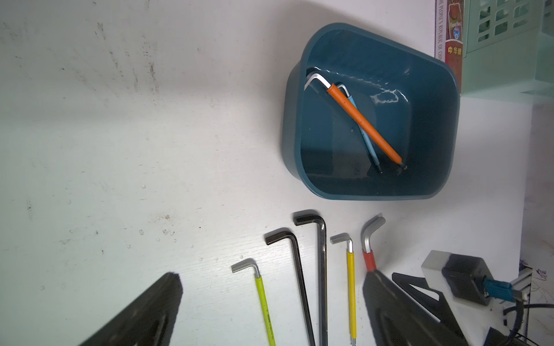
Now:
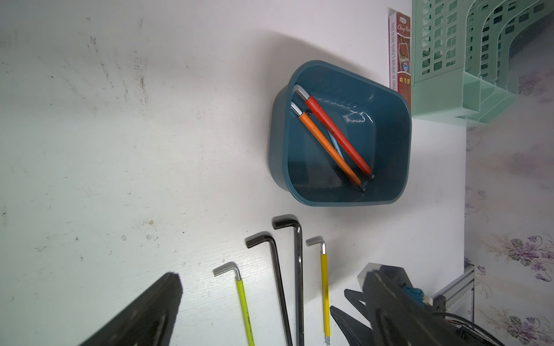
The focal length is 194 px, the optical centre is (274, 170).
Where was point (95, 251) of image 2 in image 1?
[115, 244]
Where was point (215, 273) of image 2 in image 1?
[234, 270]
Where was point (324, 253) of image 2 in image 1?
[350, 251]
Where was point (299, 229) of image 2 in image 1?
[324, 226]
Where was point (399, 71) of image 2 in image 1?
[448, 39]
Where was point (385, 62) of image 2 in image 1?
[429, 30]
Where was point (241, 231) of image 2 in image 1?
[260, 227]
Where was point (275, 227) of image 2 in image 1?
[296, 222]
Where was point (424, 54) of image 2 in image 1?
[482, 15]
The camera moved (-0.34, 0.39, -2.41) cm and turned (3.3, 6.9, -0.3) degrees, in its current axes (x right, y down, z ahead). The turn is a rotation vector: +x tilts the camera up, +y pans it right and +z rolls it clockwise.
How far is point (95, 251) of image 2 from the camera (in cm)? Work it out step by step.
In image 1: (115, 244)
Lens distortion: small
Corrected for the turn = (115, 244) rotated by (-3.3, -6.9, 0.3) degrees = (66, 266)
Parallax in x = 66 - 95 = -29 px
Pixels from centre = 66 - 274 = -208 px
Depth = (focal length · move right - pixels from centre · move ahead) / parallax = (194 · (-0.34) - (-208) · (-2.41)) / (-29) = (-65.96 - 501.28) / (-29) = -567.24 / (-29) = 19.6 cm
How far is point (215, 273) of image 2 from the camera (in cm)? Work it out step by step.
In image 1: (234, 270)
Lens distortion: small, but non-square pixels can throw off triangulation
Estimated depth ≈ 24.7 cm
